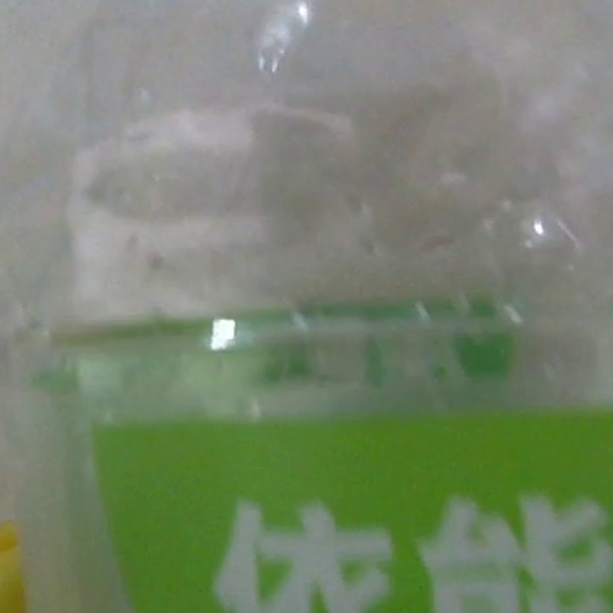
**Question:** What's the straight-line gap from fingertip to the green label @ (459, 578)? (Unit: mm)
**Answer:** 48 mm

